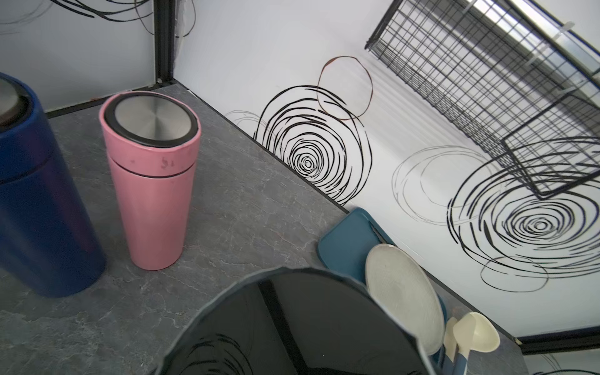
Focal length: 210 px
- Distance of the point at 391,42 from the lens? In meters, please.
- 0.357 meters
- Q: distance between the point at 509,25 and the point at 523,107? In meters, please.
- 0.124 meters
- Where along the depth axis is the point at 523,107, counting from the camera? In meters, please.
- 0.331 meters
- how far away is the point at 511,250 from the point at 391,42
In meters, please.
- 0.502 meters
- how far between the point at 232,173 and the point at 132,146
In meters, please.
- 0.307 meters
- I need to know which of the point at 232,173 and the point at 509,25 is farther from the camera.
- the point at 232,173
